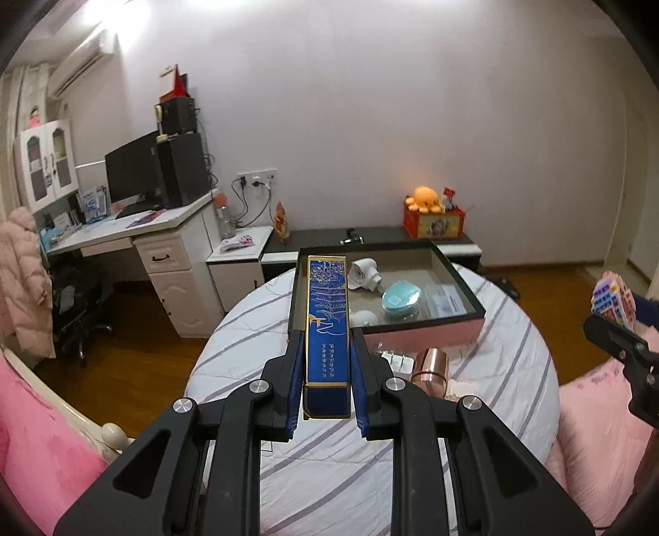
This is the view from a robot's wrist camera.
Operator: Quick check: how far is the spot at pixel (x=147, y=218) from the black-rimmed pink tray at (x=424, y=336)?
Robot: That's roughly 130.1 cm.
Operator: Which is nearest the camera out of the black-rimmed pink tray at (x=424, y=336) and the copper metal cup at (x=431, y=367)?
Robot: Pretty sure it's the copper metal cup.
Operator: What's the depth to the round desk at (x=511, y=355)?
Robot: The depth is 28.6 cm.
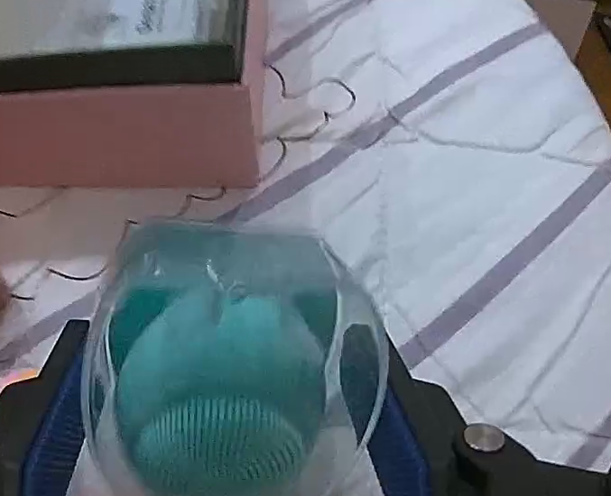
Operator: Quick check: how far is the teal silicone brush at (x=223, y=390) from the spot at pixel (x=43, y=179)?
Robot: That's roughly 12.7 cm.
Operator: Which is nearest the camera out of the spot at pixel (x=457, y=360) and the teal silicone brush at (x=223, y=390)?
Robot: Pretty sure it's the teal silicone brush at (x=223, y=390).
Operator: What's the depth to the spot at pixel (x=266, y=148)?
Robot: The depth is 18.6 cm.
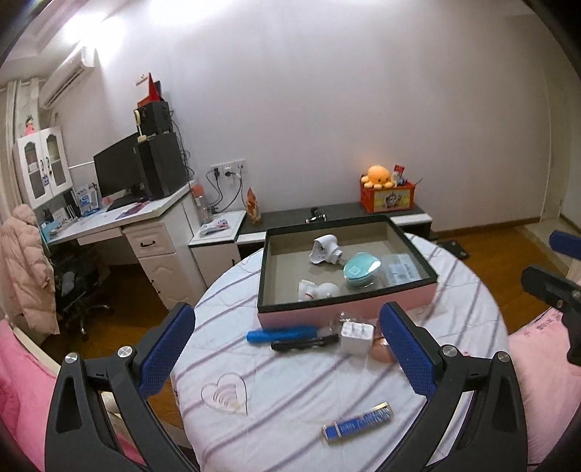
Operator: Quick check: how far is the table at (x=471, y=291) from the white charger at (x=356, y=337)?
Robot: That's roughly 25.4 cm.
Operator: Which is nearest the camera out of the white charger at (x=356, y=337) and the table at (x=471, y=291)?
Robot: Pretty sure it's the white charger.
Operator: What's the depth to the spot at pixel (x=188, y=183)?
Robot: The depth is 132.7 cm.
